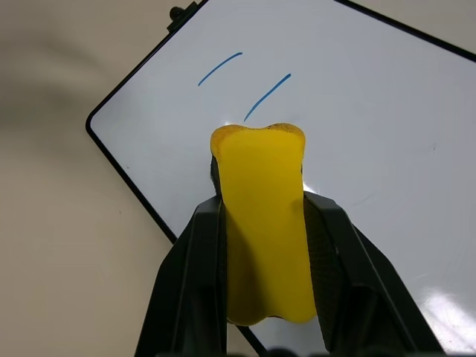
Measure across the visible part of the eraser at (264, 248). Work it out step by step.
True span ≈ 6.1 cm
Edges: (257, 128), (269, 317)
Span in the image = √((269 − 257)² + (317 − 128)²) = 189 px
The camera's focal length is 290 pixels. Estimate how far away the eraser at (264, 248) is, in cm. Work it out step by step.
Distance from the camera = focal length × true span / span in the image = 290 × 6.1 / 189 = 9.4 cm
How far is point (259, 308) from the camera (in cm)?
8.9
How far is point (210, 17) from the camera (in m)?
0.23
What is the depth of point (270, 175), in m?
0.10
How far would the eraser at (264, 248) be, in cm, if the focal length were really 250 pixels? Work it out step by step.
Distance from the camera = focal length × true span / span in the image = 250 × 6.1 / 189 = 8.1 cm
